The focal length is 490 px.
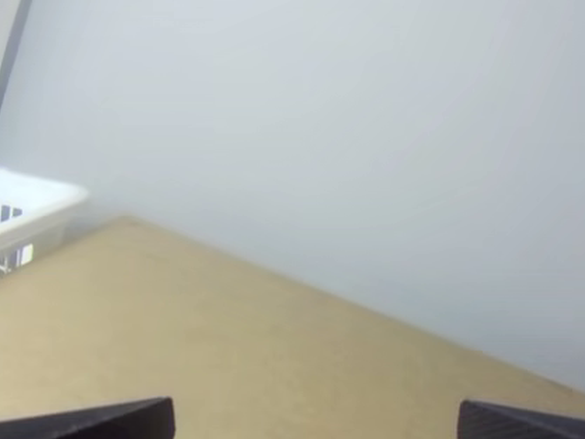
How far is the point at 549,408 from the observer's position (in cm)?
43.4

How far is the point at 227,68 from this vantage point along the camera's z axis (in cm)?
65.1

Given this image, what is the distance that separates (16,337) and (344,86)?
0.503 metres

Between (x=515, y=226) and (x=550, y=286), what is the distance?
10.9 cm

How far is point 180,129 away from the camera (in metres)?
0.679

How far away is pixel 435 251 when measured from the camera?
2.137ft

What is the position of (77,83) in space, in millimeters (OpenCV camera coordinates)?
(-337, -224, 695)

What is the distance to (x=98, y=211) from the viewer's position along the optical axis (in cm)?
72.4

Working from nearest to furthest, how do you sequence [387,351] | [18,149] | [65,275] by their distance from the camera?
[65,275] → [387,351] → [18,149]

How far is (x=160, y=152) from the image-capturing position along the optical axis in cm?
69.0

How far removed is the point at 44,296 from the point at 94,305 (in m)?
0.040

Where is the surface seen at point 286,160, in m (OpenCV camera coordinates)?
(-0.008, -0.081, 0.662)

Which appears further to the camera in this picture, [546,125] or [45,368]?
[546,125]

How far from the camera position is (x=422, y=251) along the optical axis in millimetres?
655

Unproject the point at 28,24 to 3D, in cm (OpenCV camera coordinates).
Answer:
(-44.7, -34.8, 69.4)

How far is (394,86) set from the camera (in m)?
0.618

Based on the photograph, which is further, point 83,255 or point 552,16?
point 552,16

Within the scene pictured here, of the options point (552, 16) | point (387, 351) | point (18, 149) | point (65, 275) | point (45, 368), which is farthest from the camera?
point (18, 149)

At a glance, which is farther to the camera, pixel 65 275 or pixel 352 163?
pixel 352 163

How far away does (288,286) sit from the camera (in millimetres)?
502

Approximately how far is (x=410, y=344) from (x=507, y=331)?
0.268 metres

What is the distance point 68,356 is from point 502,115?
58.1 cm

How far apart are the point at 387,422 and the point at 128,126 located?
56.4 cm
